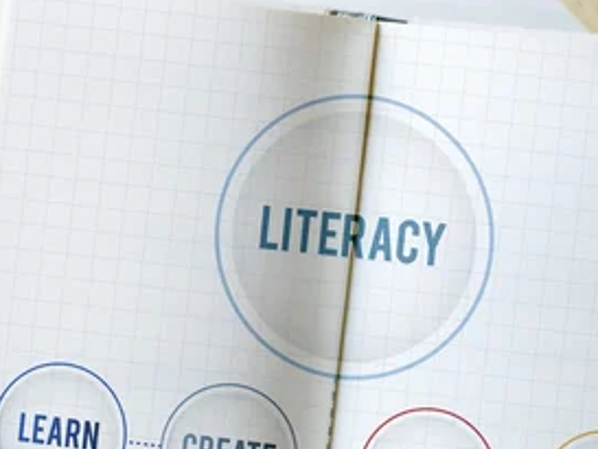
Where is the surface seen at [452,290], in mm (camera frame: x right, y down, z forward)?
(75, 33, 518)

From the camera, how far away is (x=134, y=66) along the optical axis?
0.51 m

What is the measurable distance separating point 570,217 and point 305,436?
0.17m

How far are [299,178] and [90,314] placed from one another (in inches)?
4.8

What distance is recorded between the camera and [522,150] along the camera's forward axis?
520 mm

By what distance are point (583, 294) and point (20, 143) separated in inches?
11.2

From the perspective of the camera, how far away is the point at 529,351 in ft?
1.70

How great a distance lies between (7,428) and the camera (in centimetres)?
50

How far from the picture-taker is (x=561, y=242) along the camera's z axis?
0.52 metres

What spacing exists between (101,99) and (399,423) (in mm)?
217

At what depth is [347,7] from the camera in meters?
0.70

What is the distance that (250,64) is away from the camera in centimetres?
50

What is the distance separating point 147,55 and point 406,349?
0.63ft

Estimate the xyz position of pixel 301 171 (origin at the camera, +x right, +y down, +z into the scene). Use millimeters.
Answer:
(1, -26, 512)

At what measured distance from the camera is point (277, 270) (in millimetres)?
511

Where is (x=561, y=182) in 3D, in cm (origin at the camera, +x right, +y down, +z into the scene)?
(13, -2, 52)

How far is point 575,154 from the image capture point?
0.52m

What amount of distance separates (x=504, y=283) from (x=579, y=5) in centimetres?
26
